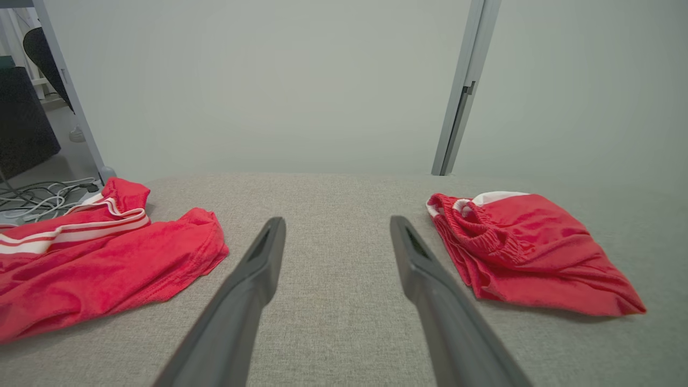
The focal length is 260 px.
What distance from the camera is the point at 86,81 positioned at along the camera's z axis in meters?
0.635

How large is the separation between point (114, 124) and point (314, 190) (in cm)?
67.3

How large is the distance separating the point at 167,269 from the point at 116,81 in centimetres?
68.2

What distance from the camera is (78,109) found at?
0.666m

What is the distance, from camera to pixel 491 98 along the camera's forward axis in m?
0.695

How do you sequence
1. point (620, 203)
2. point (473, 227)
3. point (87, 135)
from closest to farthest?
point (473, 227), point (620, 203), point (87, 135)

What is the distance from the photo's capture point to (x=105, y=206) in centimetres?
29.9

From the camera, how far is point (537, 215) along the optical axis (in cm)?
28.7

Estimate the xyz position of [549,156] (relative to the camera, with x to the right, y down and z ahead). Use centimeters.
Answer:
(62.1, -14.8, 78.0)

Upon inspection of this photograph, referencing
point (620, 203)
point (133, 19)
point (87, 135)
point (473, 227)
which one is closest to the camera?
point (473, 227)

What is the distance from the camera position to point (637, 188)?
51.1 centimetres

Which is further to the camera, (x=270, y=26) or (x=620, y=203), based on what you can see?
(x=270, y=26)

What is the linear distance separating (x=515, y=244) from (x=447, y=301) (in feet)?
0.693

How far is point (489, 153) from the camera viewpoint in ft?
2.559

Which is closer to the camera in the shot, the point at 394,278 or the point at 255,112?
the point at 394,278

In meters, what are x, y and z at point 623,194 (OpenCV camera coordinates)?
(0.515, -0.020, 0.464)

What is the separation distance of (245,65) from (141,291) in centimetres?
58.9

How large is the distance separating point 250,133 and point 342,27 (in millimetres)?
352

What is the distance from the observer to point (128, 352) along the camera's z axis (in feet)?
0.630

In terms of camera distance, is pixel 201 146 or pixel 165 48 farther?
pixel 201 146

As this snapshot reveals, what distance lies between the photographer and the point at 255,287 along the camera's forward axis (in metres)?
0.074

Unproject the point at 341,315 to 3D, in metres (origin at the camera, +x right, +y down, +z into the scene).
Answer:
(-0.002, 0.093, 0.222)

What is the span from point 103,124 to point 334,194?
73.2cm
